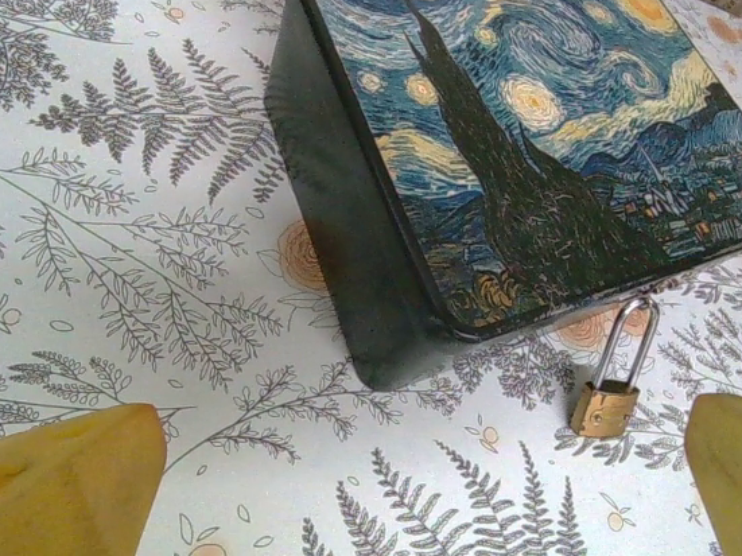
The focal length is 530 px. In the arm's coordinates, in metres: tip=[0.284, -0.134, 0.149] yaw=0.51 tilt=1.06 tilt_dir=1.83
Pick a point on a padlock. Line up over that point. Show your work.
Padlock: pixel (603, 404)
Where the gripper would land: (282, 497)
Error right in the picture ≈ 0.143 m
Error up in the picture ≈ 0.042 m
Picture right, in the arm's axes = (cos(yaw), sin(yaw)) = (cos(0.51), sin(0.51)) = (0.873, 0.488)
Picture up, in the arm's axes = (-sin(yaw), cos(yaw)) = (-0.488, 0.873)
Move = error right * picture right + error up * picture up = 0.143 * (0.873, 0.488) + 0.042 * (-0.488, 0.873) = (0.104, 0.106) m
Goal = tip + move = (0.284, -0.134) + (0.104, 0.106) = (0.388, -0.028) m
Distance to move = sqrt(0.104^2 + 0.106^2) = 0.148 m
Lined up to begin with (within 0.02 m)? 0.148 >= 0.02, so no
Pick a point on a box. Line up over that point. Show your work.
Box: pixel (558, 127)
Where the gripper would land: (282, 497)
Error right in the picture ≈ 0.085 m
Error up in the picture ≈ 0.139 m
Picture right, in the arm's axes = (cos(yaw), sin(yaw)) = (cos(0.51), sin(0.51)) = (0.873, 0.488)
Picture up, in the arm's axes = (-sin(yaw), cos(yaw)) = (-0.488, 0.873)
Move = error right * picture right + error up * picture up = 0.085 * (0.873, 0.488) + 0.139 * (-0.488, 0.873) = (0.006, 0.163) m
Goal = tip + move = (0.284, -0.134) + (0.006, 0.163) = (0.290, 0.029) m
Distance to move = sqrt(0.006^2 + 0.163^2) = 0.163 m
Lined up to begin with (within 0.02 m)? 0.163 >= 0.02, so no
